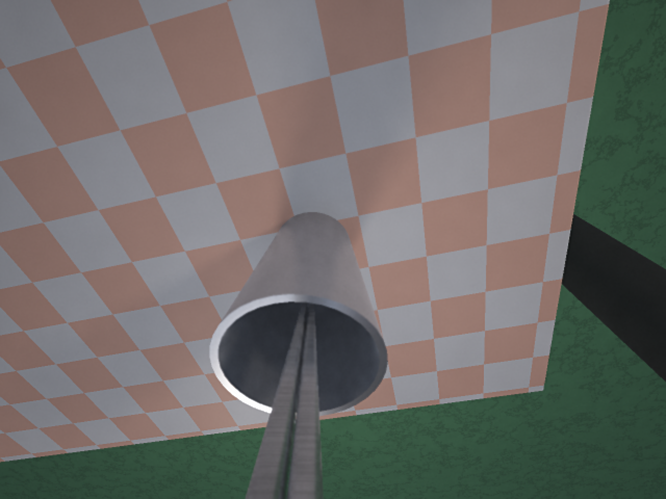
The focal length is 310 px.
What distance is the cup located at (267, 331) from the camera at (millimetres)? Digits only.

155

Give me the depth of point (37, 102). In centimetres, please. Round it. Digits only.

15

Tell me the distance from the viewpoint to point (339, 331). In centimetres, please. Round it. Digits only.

16

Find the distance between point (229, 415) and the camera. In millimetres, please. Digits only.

283

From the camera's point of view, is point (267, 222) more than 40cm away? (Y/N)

N.

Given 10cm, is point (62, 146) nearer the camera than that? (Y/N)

N.

